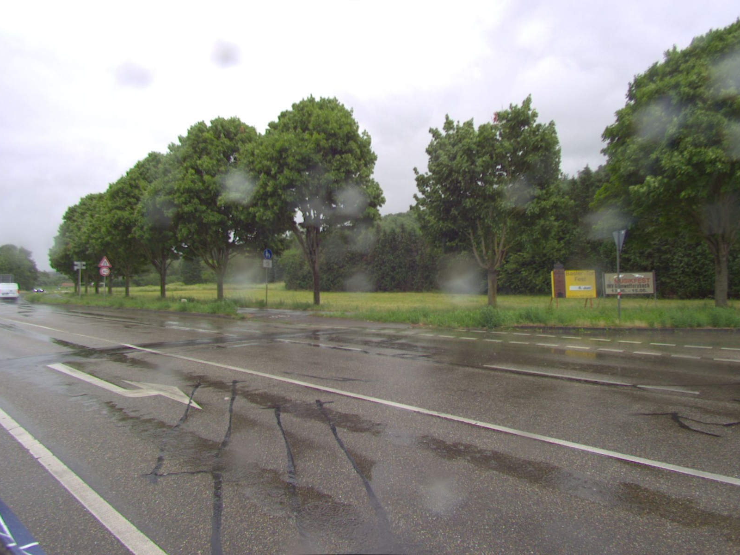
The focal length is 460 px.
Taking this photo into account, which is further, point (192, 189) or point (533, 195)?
point (192, 189)

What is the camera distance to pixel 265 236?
29208 millimetres

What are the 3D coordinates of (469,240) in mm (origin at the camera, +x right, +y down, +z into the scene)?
(4609, -1650, 21552)

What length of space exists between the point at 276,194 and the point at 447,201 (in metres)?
8.11

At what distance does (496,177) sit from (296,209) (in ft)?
31.7

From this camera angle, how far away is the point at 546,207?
772 inches

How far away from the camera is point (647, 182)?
60.4 feet

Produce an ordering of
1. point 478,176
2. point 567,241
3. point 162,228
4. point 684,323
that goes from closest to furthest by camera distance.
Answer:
point 684,323 → point 478,176 → point 162,228 → point 567,241

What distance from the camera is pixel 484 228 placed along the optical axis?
20.8 metres

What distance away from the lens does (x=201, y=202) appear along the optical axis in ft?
91.8

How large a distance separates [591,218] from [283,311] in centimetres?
3392

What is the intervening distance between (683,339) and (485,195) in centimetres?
897

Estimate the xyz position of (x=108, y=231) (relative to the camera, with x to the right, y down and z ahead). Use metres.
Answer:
(-20.13, -3.41, 34.92)

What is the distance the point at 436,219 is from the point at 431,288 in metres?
33.7

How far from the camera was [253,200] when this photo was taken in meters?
22.6

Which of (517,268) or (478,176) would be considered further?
(517,268)

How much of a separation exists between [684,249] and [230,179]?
34802 mm

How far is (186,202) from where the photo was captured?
88.6 feet

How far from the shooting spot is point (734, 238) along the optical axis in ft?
64.5

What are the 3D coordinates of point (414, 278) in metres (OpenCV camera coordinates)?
(5.35, 0.15, 55.62)

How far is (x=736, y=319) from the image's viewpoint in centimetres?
1415

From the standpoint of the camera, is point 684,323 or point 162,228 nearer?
point 684,323

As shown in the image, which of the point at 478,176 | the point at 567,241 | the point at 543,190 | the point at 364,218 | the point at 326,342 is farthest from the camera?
the point at 567,241
